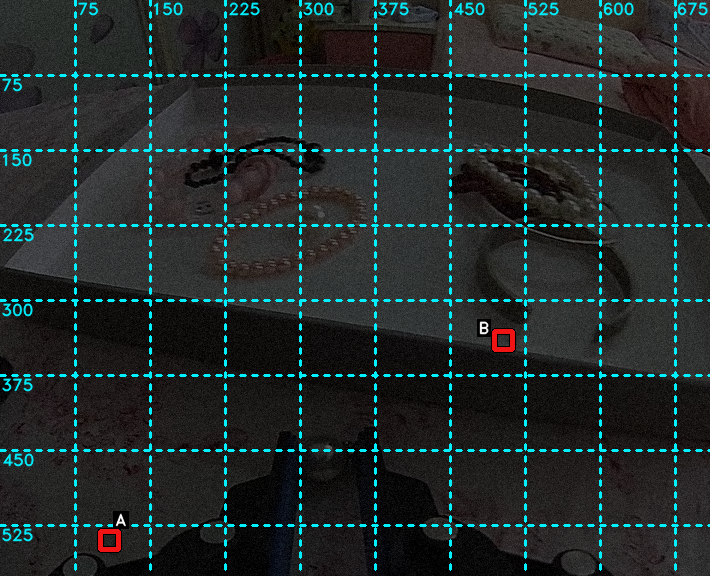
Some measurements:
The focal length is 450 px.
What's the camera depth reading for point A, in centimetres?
10.1 cm

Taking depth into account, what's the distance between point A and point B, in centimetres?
14.2 cm

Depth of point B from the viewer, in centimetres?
15.0 cm

